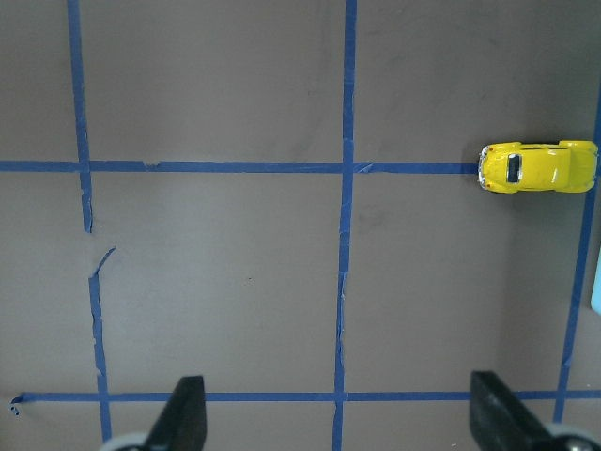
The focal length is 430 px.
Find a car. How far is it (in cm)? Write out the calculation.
Location: (512, 168)
Opposite edges: (537, 144), (538, 190)
Size in the image = √((538 - 537)² + (190 - 144)²) = 46 px
True size ≈ 4.1 cm
Distance from the camera = focal length × true size / size in the image = 430 × 4.1 / 46 = 38.3 cm
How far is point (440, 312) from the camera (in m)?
0.44
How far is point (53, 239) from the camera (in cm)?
41.8
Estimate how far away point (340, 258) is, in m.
0.43
